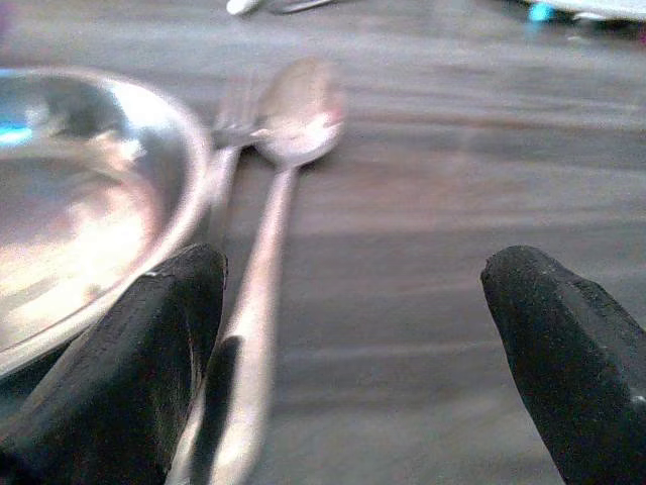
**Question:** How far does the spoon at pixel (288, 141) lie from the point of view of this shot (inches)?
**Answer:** 7.0 in

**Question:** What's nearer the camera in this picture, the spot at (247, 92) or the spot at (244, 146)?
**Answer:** The spot at (244, 146)

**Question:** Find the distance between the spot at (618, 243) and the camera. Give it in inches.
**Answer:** 6.5 in

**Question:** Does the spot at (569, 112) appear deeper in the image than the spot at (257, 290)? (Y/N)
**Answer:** Y

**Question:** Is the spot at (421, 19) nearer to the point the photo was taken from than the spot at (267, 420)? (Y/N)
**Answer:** N

